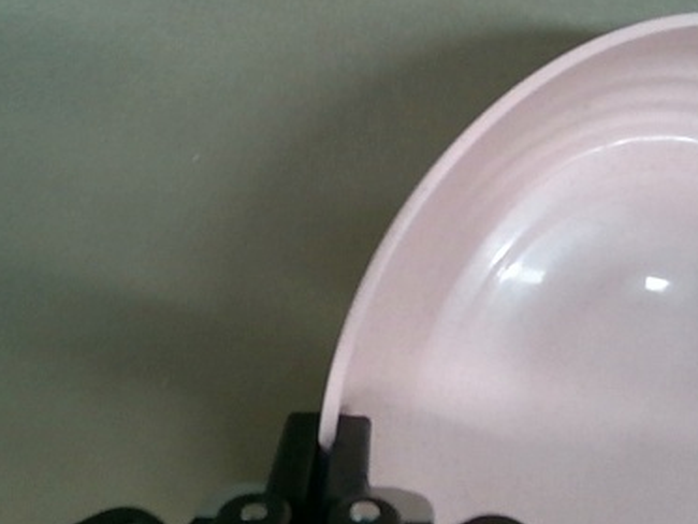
**What's the as-the-crow-flies distance from the pink plate at pixel (665, 332) to the surface at (631, 29)? (in cm)**
Roughly 8.6 cm in a straight line.

**Find the depth of the pink plate at pixel (665, 332). (in cm)**
Around 20.1 cm.

**Is the camera closer to the surface at (631, 29) than to the surface at (317, 304)? (yes/no)**
yes

**Report the depth value at the surface at (500, 68). (in cm)**
Roughly 21.2 cm.

**Which of the two, the surface at (665, 72) or the surface at (88, 345), is further from the camera?**
The surface at (88, 345) is the more distant one.

**Next: the surface at (219, 393) or the surface at (633, 201), which is closer to the camera?**
The surface at (633, 201), I think.

**What distance is there between the surface at (500, 68) and the surface at (317, 304)? (in cm)**
Close to 9.1 cm.

**Distance of the surface at (633, 201) relative to the surface at (219, 393)? (in cm)**
They're about 13.8 cm apart.

